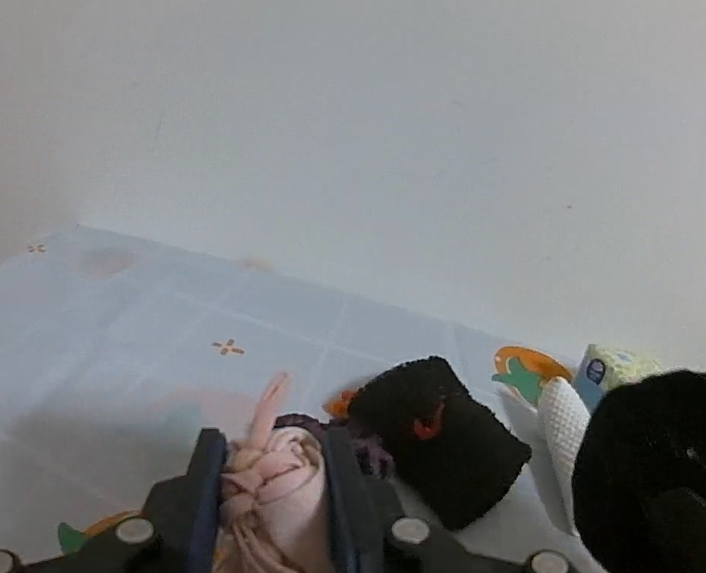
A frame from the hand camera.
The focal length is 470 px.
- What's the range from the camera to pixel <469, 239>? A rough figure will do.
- Roughly 37 cm from the viewpoint.
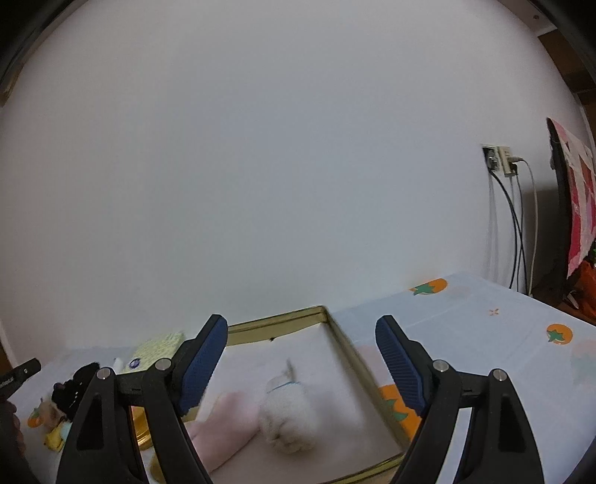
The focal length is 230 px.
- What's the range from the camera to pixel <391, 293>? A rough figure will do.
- Roughly 44 cm from the viewpoint.
